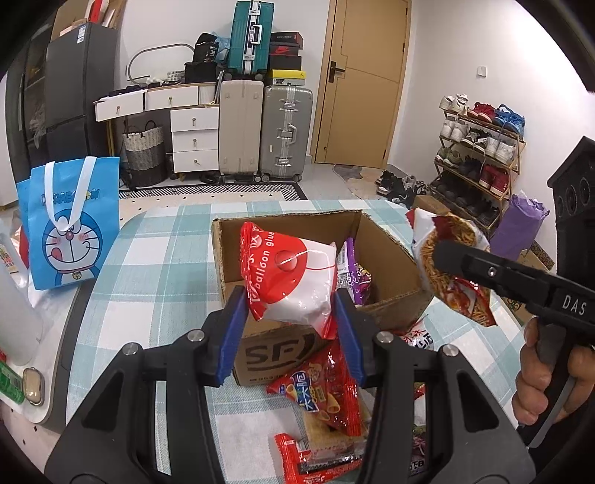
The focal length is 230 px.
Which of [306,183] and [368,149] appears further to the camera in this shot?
[368,149]

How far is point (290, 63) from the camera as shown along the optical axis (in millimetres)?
1590

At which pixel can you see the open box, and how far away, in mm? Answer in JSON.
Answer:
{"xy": [386, 260], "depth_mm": 303}

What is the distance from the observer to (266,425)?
18.7 cm

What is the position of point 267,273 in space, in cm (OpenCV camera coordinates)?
(-1.2, 2.1, 12.0)

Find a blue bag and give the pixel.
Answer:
[70, 227]

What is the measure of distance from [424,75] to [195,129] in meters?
2.819

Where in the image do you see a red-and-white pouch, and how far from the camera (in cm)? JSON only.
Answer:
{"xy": [290, 275], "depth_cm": 12.2}

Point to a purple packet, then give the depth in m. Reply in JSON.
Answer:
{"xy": [353, 275], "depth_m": 0.287}

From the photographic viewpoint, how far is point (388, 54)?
214.4cm

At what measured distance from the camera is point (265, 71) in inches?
60.06

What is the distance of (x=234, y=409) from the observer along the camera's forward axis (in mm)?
199

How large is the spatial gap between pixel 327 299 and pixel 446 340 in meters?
0.329

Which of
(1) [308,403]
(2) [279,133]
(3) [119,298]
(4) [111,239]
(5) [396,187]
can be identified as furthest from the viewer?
(5) [396,187]

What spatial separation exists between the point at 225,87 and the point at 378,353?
74.27 inches

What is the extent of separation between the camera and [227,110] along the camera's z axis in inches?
61.38

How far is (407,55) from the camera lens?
84.28 inches

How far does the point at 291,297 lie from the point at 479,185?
1938mm

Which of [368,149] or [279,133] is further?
[368,149]

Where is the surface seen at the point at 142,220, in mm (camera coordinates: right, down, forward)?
(-359, -32, 472)

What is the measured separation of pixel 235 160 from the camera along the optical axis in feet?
5.942
